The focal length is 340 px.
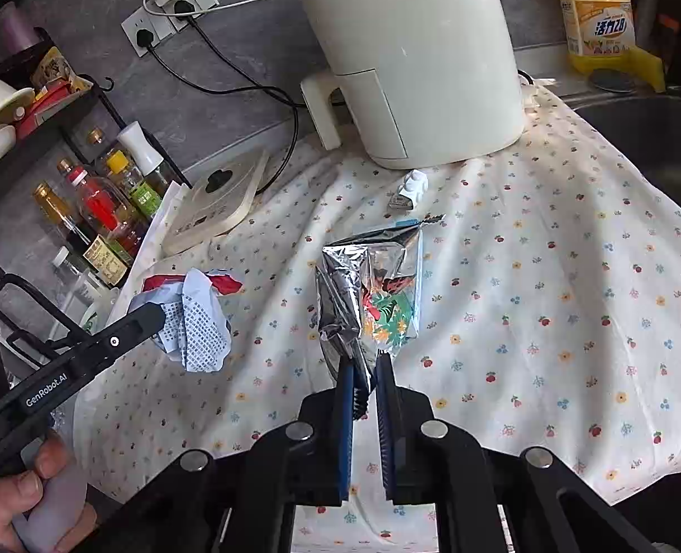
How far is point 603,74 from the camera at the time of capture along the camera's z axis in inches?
13.82

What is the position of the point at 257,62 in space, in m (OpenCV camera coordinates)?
(-0.141, -0.353, 0.477)

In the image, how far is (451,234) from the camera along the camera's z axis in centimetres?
28.8

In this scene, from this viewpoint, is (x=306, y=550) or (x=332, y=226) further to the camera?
(x=332, y=226)

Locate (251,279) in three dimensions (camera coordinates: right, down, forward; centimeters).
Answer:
(-9.8, 0.3, 36.9)

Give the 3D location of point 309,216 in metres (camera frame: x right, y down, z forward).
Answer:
(-0.037, -0.070, 0.402)

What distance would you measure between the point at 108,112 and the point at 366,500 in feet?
2.366

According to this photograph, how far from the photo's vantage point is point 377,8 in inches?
9.21

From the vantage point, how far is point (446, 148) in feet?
1.093

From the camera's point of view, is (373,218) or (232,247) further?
(232,247)

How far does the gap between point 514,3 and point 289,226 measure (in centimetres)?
50.5

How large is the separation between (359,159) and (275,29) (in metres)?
0.276

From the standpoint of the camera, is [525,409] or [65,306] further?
[65,306]

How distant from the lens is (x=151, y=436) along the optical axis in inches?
11.10

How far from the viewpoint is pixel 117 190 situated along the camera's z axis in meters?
0.489

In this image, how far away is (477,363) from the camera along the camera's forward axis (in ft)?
0.681

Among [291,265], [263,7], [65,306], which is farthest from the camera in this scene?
[65,306]

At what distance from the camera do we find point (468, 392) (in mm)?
198

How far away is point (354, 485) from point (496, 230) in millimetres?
227

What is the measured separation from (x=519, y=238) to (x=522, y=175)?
0.089 metres

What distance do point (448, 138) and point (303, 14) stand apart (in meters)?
0.329

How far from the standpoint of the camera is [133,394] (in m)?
0.330

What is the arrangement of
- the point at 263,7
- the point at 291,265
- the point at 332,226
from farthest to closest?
the point at 263,7, the point at 332,226, the point at 291,265
